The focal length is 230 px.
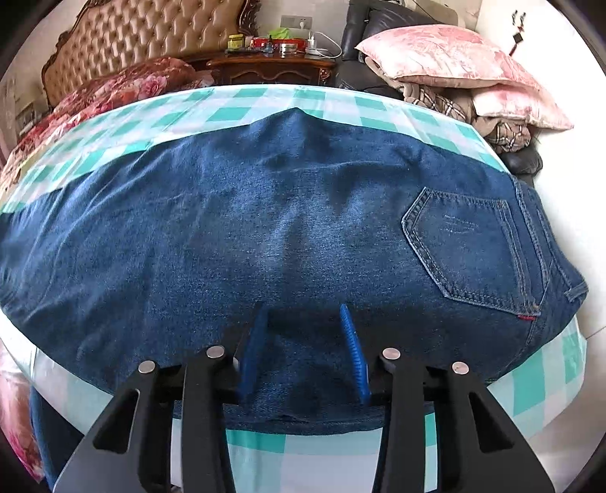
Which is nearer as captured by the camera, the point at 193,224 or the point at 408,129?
the point at 193,224

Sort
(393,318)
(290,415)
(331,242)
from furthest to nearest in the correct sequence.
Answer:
(331,242), (393,318), (290,415)

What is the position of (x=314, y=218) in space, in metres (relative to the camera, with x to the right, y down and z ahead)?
(0.007, -0.023, 0.163)

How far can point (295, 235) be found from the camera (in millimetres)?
154

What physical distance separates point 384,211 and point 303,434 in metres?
0.156

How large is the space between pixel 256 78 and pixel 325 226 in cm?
102.7

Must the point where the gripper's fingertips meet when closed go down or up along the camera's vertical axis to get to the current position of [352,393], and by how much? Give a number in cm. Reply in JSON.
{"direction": "down", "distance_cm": 3.4}

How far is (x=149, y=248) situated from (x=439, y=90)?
0.848 metres

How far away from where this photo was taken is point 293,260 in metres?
0.144

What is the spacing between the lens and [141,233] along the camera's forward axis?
0.150 metres

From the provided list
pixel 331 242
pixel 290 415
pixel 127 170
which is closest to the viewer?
pixel 290 415

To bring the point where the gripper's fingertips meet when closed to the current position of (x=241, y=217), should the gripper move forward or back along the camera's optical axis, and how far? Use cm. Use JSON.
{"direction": "forward", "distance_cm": 3.4}

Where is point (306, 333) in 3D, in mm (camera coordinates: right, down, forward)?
(1, 43, 118)

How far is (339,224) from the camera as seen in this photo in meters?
0.159

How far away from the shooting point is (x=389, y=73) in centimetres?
47.5

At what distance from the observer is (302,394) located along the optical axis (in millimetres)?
99

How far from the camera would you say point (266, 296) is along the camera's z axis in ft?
0.424

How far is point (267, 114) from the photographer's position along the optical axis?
0.955 ft

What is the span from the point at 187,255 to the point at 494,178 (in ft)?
1.077

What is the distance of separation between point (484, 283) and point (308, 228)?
0.139m

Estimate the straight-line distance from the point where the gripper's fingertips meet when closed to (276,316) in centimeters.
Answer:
1.8

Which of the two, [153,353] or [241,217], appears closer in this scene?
[153,353]

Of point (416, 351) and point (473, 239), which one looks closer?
point (416, 351)

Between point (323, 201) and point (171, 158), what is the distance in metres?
0.169

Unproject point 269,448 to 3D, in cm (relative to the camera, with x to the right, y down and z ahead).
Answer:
(-1.7, 9.9, 8.6)

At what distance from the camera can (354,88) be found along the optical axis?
1.718 feet

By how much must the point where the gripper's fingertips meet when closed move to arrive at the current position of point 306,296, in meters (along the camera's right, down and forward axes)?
(0.000, -0.011, 0.001)
